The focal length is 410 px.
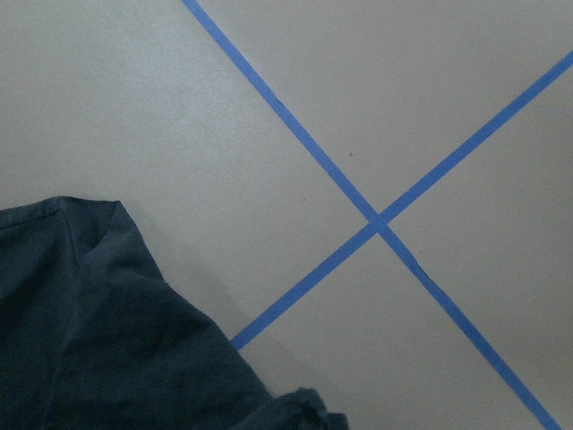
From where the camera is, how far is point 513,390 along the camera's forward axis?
12.09 inches

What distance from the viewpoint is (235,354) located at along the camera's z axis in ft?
0.927

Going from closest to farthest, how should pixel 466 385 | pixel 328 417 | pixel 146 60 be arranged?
pixel 328 417
pixel 466 385
pixel 146 60

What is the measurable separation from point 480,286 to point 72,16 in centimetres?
40.8

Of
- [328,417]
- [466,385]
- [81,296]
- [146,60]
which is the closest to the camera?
[328,417]

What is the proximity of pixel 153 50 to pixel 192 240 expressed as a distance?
0.554ft

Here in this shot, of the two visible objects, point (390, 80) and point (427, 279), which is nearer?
point (427, 279)

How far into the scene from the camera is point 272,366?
30.3 centimetres

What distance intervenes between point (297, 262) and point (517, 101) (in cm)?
23.9

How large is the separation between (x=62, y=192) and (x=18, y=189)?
33mm

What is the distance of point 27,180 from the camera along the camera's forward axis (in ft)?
1.060

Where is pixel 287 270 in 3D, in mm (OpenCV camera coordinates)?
(0, 44, 319)

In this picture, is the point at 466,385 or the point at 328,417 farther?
the point at 466,385

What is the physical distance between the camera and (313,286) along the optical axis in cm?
31.7

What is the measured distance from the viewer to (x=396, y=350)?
31.0 centimetres

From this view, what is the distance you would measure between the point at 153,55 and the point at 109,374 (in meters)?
0.254

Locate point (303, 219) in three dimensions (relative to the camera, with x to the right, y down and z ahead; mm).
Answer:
(12, 4, 329)

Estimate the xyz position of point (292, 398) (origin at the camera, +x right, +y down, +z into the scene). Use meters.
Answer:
(0.002, 0.084, 0.189)

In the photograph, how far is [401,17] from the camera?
374 mm

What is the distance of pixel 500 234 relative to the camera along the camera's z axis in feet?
1.096

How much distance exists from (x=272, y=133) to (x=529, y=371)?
0.888 feet

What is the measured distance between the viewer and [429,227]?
33.2 centimetres

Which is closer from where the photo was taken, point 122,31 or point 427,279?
point 427,279
